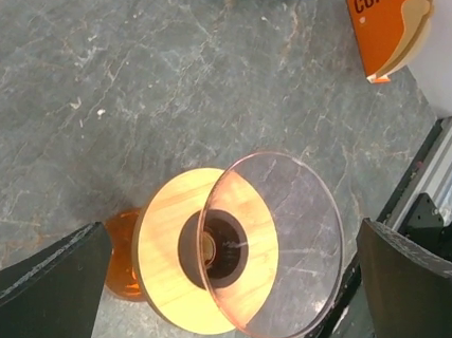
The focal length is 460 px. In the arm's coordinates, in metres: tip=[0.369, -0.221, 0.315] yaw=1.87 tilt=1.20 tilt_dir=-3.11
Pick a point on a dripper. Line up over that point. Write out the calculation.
Dripper: at (175, 257)
Where the gripper would land: (42, 264)
Offset right in the image ≈ 0.060 m
Offset up in the image ≈ 0.001 m
Image right, in the arm's axes = (cos(yaw), sin(yaw)) = (cos(1.87), sin(1.87)) = (-0.295, 0.956)
Image up, in the arm's axes = (-sin(yaw), cos(yaw)) = (-0.956, -0.295)
Move = offset right × image right + offset up × image up = 0.060 × (-0.295, 0.956) + 0.001 × (-0.956, -0.295) = (-0.019, 0.057) m
Goal = tip + move = (0.369, -0.221) + (-0.019, 0.057) = (0.350, -0.164) m
Distance to move = √((-0.019)² + 0.057²) = 0.060 m
Already lined up (within 0.02 m)? 0.060 ≥ 0.02, so no
